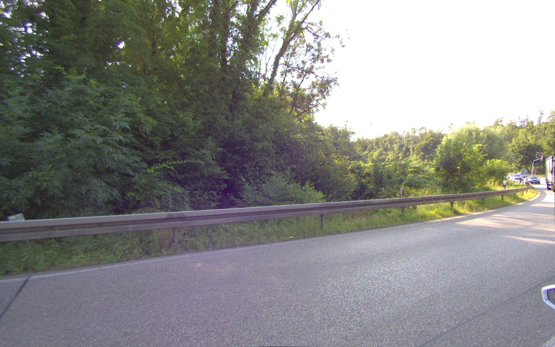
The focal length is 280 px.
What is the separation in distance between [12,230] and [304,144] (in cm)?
1345

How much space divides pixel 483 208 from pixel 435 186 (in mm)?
3746

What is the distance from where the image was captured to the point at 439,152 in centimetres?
1852

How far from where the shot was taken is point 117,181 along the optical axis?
8532 mm

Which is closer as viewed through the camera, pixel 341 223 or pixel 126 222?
pixel 126 222

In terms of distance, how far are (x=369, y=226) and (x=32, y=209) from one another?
7.92m

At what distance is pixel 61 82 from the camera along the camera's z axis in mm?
6864

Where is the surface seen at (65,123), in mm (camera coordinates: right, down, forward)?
(-5627, -1314, 7480)

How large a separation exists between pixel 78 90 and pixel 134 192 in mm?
3718

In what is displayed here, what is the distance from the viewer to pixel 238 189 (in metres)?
14.8

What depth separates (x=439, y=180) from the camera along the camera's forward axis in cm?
1853

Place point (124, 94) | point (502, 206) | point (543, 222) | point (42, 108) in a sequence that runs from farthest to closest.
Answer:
point (502, 206) > point (543, 222) > point (124, 94) > point (42, 108)

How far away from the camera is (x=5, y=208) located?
16.8 ft

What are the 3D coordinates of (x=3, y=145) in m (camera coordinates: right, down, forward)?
(-5.22, -0.54, 5.37)

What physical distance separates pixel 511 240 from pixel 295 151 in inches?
451

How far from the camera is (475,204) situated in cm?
1435

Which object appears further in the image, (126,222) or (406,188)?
(406,188)

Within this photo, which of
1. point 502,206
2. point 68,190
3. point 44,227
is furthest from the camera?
point 502,206

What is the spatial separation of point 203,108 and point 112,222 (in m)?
9.56

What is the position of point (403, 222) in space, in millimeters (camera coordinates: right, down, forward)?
(4037, 1472, 9316)

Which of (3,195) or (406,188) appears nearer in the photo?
(3,195)

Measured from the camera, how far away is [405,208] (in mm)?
11804

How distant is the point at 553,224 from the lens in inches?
355
